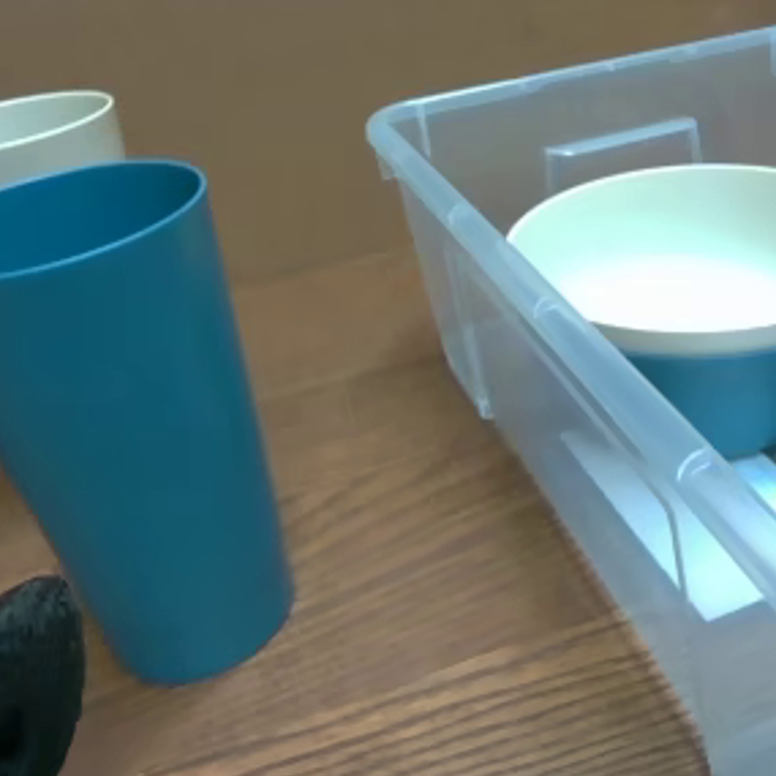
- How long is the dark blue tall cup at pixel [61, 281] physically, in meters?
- The length of the dark blue tall cup at pixel [61, 281] is about 0.178 metres.
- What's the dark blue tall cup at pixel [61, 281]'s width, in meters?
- For the dark blue tall cup at pixel [61, 281], the width is 0.076 metres.
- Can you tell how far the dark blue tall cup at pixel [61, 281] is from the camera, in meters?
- In this image, the depth of the dark blue tall cup at pixel [61, 281] is roughly 0.229 metres.
